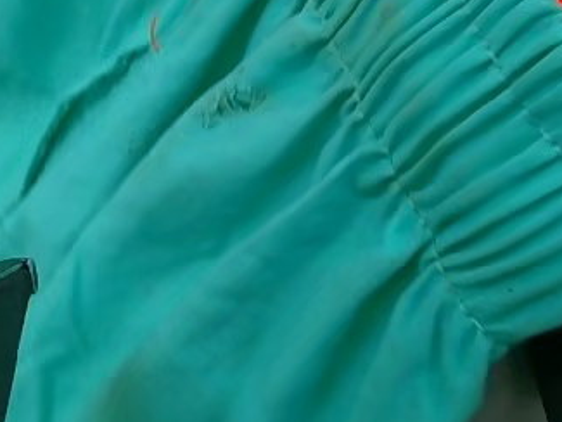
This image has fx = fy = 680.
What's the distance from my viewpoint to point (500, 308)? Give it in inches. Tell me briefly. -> Point (500, 308) is at a depth of 2.9 inches.
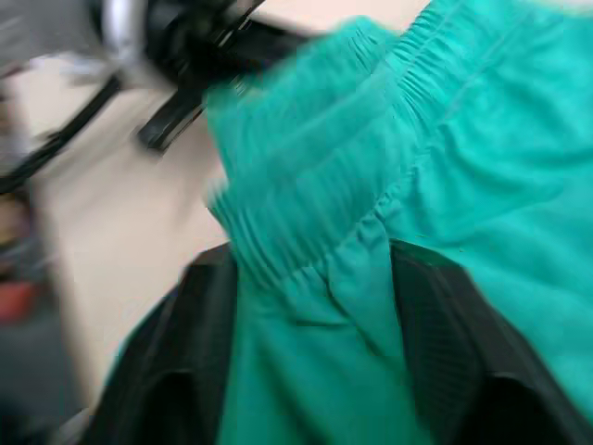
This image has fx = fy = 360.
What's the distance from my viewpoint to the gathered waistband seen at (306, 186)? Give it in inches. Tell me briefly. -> The gathered waistband seen at (306, 186) is at a depth of 3.6 inches.
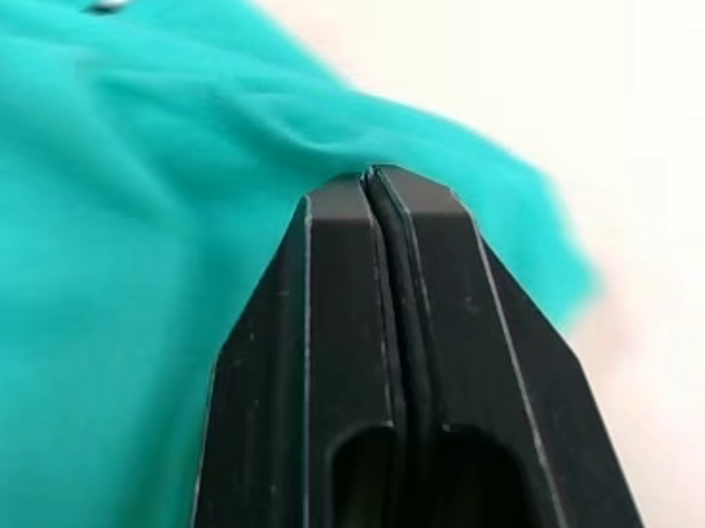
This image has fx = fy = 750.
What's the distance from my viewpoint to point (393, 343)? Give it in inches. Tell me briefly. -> Point (393, 343) is at a depth of 2.5 inches.
